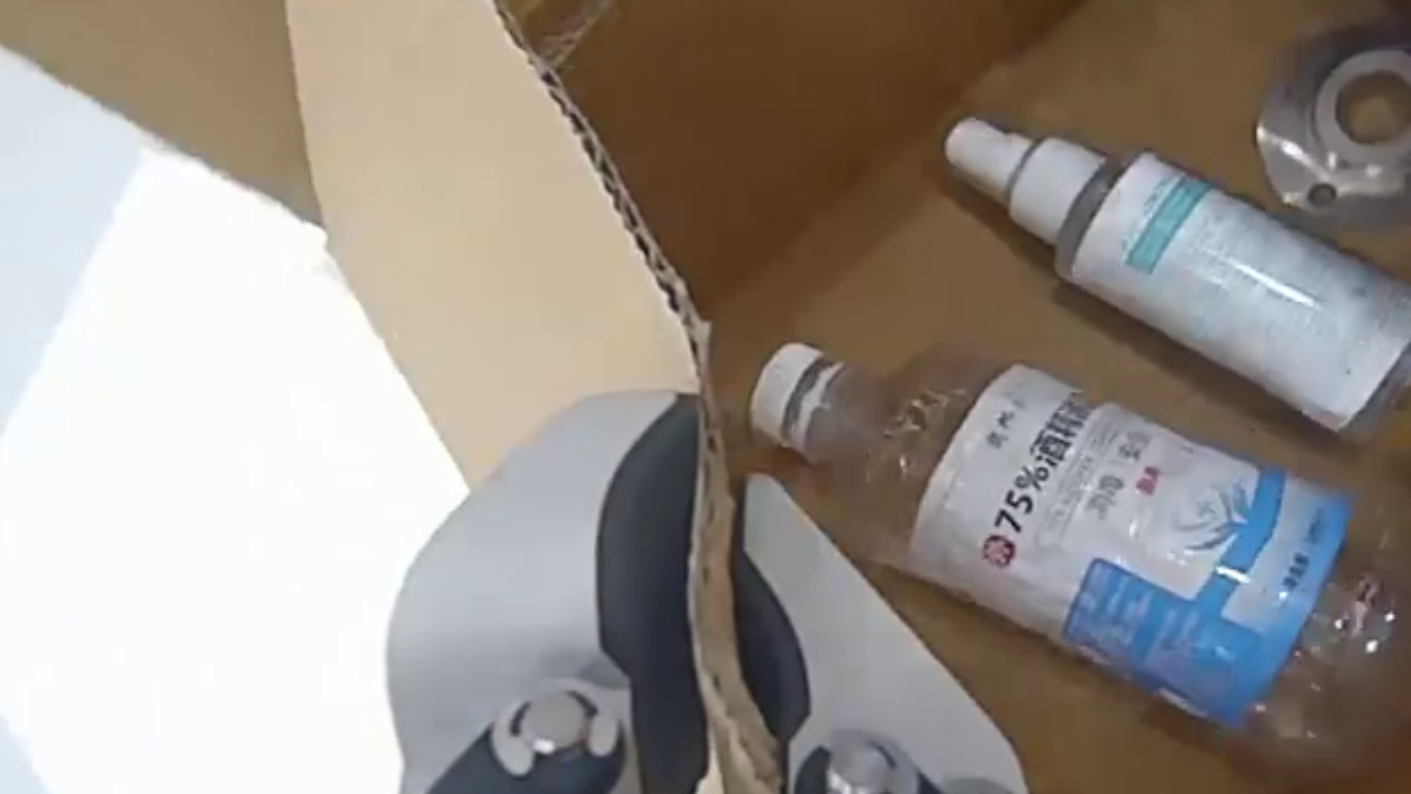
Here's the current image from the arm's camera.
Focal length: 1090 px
Test: the small white spray bottle seen at (1230, 271) width greater than 0.027 metres?
Answer:
Yes.
Give the true size of the small white spray bottle seen at (1230, 271) along its longest axis. [metres]
Answer:
0.134 metres.
